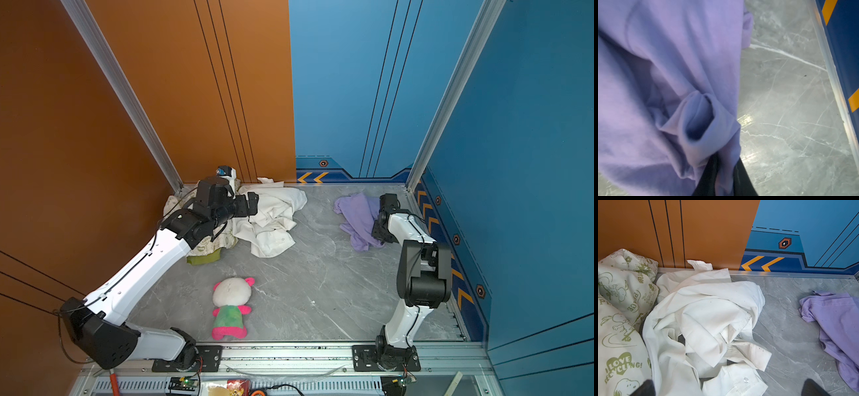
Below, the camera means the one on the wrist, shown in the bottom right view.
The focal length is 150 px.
does the white shirt at x=706, y=321 fall within 60 centimeters of gripper tips
Reply YES or NO.

YES

